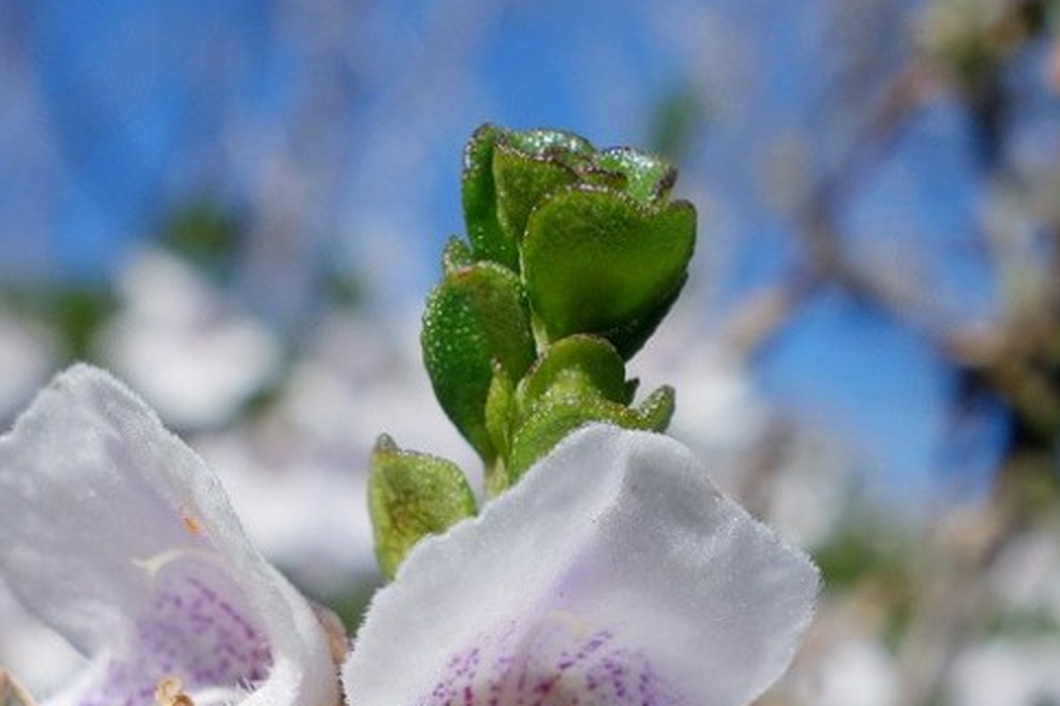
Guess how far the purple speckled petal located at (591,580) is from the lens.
About 72 millimetres
